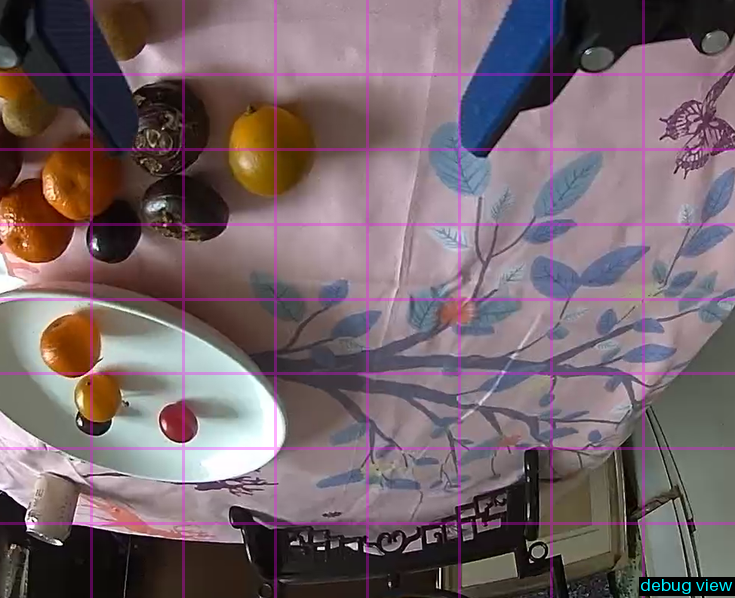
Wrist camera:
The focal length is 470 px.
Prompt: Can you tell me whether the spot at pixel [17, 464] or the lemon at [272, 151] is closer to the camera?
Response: The lemon at [272, 151]

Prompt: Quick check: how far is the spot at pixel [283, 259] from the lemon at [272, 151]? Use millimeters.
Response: Approx. 82 mm

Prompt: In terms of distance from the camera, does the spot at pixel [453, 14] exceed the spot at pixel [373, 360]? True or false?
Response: False

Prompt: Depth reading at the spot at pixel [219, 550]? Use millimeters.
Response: Approx. 1070 mm

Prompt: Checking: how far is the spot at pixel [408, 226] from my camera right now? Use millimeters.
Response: Approx. 235 mm

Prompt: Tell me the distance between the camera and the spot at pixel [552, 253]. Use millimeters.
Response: Approx. 259 mm

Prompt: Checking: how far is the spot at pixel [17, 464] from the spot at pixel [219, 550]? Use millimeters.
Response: Approx. 772 mm

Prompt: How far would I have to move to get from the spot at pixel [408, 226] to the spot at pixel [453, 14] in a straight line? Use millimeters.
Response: Approx. 109 mm

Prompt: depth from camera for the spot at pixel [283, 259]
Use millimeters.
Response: Approx. 245 mm

